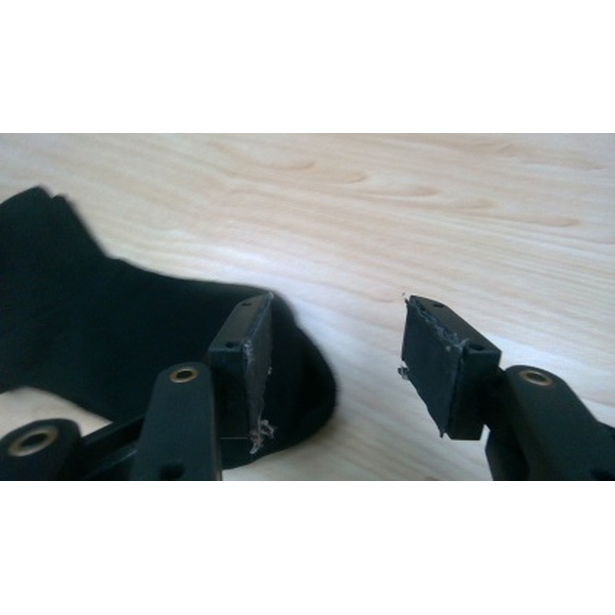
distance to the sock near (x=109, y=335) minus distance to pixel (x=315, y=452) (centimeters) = 3.6
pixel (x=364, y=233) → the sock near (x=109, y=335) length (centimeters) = 16.3
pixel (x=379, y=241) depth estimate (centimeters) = 19.8
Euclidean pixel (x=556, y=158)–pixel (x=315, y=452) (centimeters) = 25.6
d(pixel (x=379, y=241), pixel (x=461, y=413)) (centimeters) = 14.0
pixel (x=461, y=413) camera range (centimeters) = 7.5
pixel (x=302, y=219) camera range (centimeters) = 21.3
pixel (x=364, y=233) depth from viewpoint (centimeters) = 20.2
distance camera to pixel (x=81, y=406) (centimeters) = 15.8
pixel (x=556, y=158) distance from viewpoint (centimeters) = 22.1
